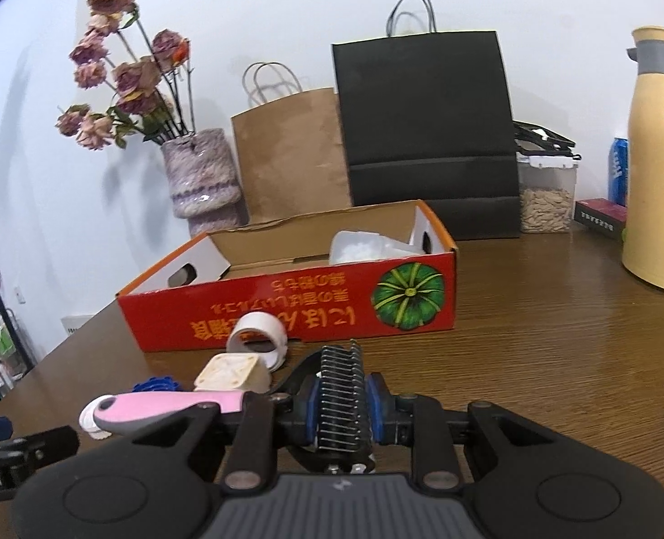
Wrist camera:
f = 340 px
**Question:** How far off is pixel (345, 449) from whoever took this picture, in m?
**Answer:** 0.10 m.

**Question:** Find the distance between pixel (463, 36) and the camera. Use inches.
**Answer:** 15 in.

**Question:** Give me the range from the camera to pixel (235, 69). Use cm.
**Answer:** 57 cm.

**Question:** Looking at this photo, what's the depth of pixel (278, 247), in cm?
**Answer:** 51 cm.

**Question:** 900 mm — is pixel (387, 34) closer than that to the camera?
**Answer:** Yes.

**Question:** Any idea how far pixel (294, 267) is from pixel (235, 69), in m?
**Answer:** 0.43 m.

